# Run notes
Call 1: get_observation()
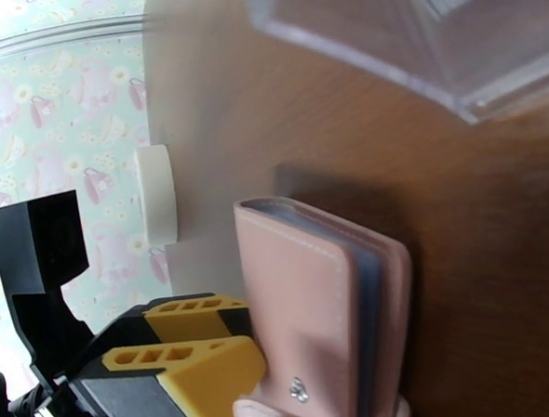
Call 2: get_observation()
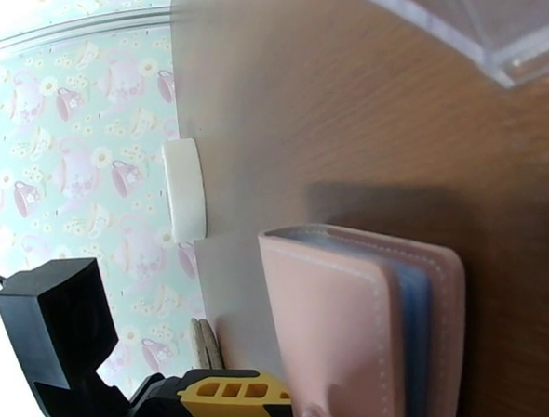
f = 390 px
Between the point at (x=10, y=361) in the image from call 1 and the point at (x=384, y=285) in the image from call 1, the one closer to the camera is the point at (x=384, y=285) in the image from call 1.
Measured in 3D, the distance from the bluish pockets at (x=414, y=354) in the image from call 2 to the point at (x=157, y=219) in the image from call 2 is 25.0 inches.
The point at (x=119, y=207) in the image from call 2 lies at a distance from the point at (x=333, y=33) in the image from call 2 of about 23.8 inches.
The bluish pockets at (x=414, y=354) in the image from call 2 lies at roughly 2.5 inches from the camera.
